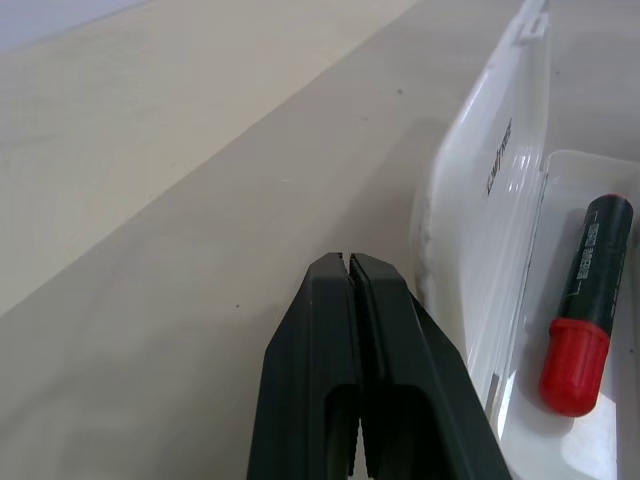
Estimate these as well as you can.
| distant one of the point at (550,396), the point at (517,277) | the point at (517,277) |
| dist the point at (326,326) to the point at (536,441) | 113mm |
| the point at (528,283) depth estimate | 169mm |
